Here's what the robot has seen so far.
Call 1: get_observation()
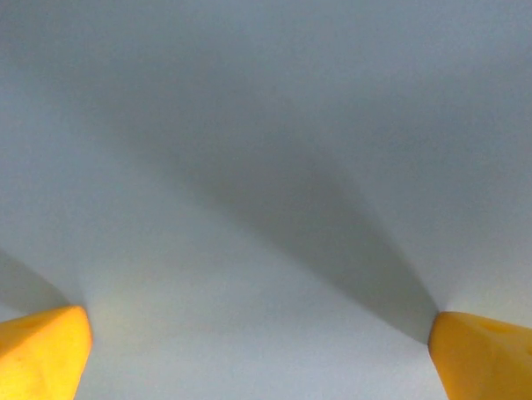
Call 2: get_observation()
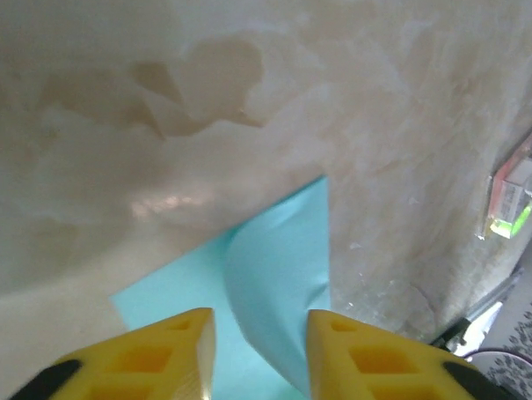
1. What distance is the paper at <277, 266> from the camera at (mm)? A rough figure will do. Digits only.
155
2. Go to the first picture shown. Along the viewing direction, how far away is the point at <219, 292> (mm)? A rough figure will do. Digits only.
90
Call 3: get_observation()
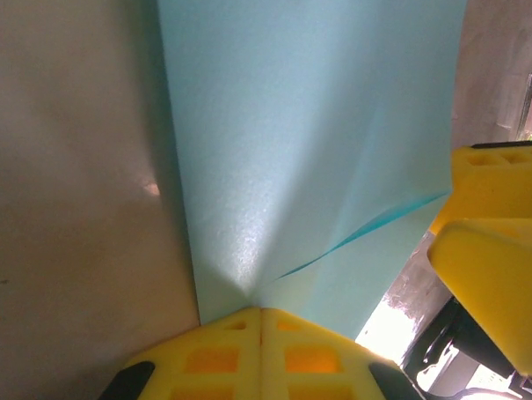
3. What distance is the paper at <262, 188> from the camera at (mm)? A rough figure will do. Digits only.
73
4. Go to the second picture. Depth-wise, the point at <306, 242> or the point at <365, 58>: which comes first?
point at <365, 58>
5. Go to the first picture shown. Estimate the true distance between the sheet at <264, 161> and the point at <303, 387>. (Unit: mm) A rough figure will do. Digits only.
67
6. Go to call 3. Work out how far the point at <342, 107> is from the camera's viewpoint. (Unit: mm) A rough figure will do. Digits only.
80
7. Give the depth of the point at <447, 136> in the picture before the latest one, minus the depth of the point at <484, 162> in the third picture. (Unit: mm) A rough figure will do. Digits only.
71
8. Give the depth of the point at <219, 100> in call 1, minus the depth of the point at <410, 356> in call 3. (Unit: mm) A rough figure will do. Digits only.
-246
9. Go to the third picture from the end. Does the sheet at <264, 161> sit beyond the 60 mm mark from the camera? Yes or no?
yes
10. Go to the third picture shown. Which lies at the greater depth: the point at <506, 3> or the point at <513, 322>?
point at <506, 3>
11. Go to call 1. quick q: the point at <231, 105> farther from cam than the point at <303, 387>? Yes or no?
no
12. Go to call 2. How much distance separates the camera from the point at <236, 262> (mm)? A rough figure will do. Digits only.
137
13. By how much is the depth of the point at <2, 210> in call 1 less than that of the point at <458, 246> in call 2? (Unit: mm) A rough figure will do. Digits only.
236
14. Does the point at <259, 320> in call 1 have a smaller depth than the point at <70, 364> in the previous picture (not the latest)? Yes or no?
no
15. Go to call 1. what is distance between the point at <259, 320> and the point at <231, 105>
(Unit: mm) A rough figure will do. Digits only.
56
